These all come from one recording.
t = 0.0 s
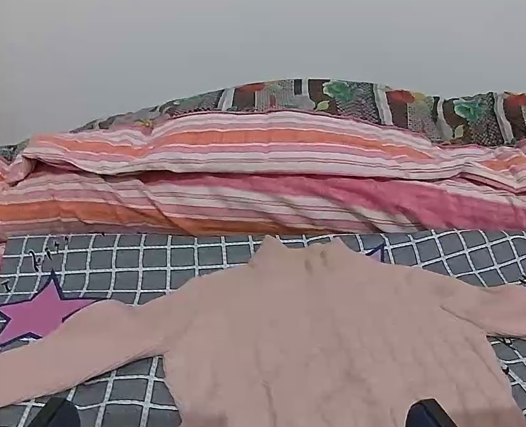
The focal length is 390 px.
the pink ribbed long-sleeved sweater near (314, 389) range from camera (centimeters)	32.6
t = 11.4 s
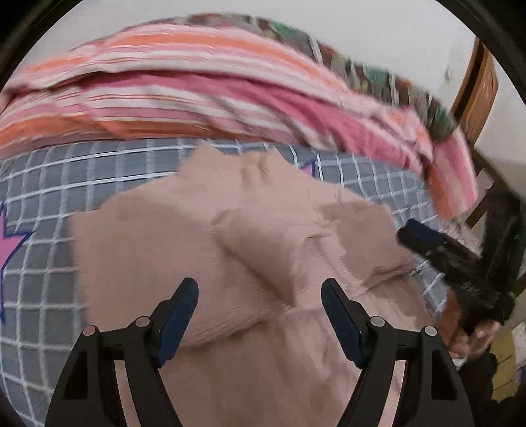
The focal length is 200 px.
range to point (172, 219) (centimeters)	18.3
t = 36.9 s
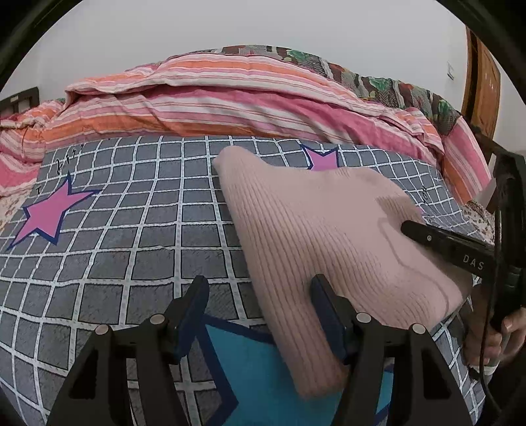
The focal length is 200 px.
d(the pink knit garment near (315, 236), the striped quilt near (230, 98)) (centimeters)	31.8
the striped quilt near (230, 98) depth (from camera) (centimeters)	31.8
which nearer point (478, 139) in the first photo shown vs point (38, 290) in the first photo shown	point (38, 290) in the first photo shown
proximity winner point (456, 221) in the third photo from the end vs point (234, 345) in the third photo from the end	point (234, 345) in the third photo from the end
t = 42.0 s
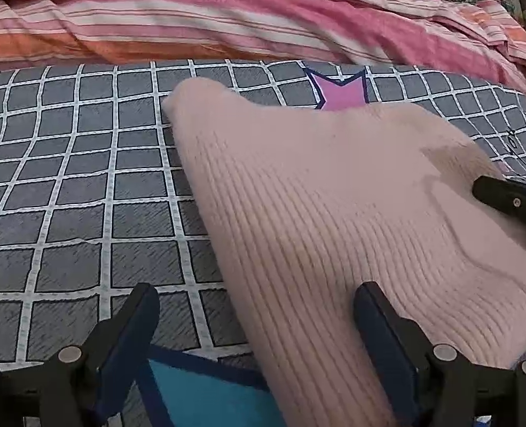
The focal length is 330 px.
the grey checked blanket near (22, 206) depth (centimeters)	18.0
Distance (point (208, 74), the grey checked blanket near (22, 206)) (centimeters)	23.2
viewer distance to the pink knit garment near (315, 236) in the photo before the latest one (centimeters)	14.2
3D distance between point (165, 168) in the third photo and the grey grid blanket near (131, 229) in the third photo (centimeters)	14.4
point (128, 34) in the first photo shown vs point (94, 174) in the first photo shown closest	point (94, 174) in the first photo shown
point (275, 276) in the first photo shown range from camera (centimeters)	53.6
